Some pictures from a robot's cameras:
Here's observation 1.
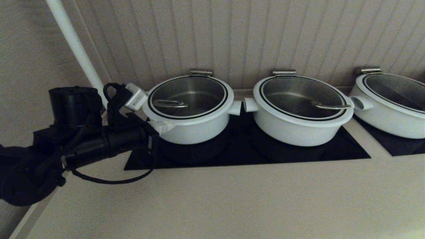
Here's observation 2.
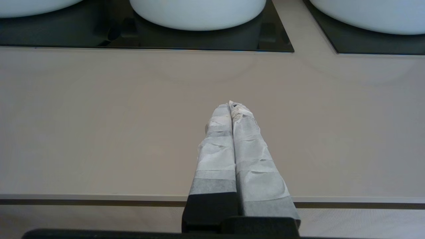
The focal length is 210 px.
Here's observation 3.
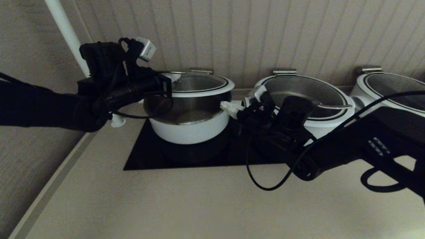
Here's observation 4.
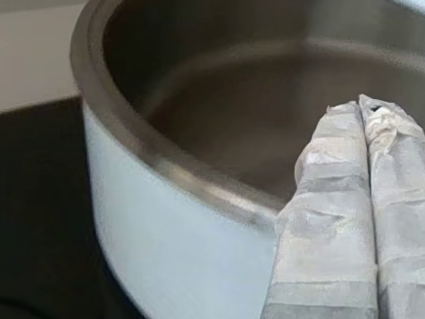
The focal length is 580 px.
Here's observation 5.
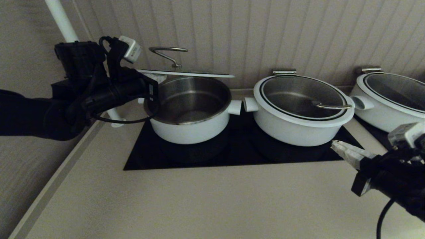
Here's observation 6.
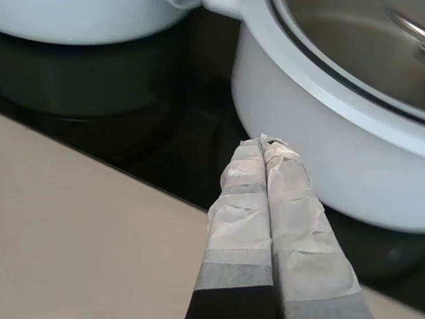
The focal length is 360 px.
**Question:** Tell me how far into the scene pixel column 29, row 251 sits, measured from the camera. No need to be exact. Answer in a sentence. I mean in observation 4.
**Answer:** The z-distance from the camera to pixel column 29, row 251 is 32 centimeters.

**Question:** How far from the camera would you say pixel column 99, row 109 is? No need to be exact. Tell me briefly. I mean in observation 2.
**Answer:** The scene depth at pixel column 99, row 109 is 29 centimeters.

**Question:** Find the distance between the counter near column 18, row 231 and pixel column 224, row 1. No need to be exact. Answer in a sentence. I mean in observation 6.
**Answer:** Pixel column 224, row 1 lies at a distance from the counter near column 18, row 231 of about 28 centimeters.

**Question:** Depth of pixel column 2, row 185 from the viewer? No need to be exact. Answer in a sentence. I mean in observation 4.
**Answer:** Pixel column 2, row 185 has a depth from the camera of 37 centimeters.

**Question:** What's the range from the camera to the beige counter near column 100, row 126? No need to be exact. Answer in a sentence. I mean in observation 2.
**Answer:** Looking through the camera, the beige counter near column 100, row 126 is about 28 centimeters away.

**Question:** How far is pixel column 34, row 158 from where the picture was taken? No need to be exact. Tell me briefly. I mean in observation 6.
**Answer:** Pixel column 34, row 158 sits 32 centimeters from the camera.

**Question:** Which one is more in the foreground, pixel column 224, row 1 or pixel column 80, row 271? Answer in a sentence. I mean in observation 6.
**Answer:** Comparing how far pixel column 224, row 1 and pixel column 80, row 271 are from the camera, the nearer is pixel column 80, row 271.

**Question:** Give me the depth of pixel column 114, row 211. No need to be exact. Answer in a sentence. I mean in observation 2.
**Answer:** From where the picture was taken, pixel column 114, row 211 is about 22 centimeters away.

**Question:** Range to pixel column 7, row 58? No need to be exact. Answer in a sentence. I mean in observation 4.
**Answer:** Seen from the camera, pixel column 7, row 58 lies at a depth of 49 centimeters.

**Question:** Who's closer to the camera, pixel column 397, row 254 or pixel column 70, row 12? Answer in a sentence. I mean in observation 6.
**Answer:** Pixel column 397, row 254 and pixel column 70, row 12 differ in depth, and the closer of them is pixel column 397, row 254.

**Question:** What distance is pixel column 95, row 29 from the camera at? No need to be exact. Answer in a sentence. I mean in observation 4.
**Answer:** Looking through the camera, pixel column 95, row 29 is about 30 centimeters away.

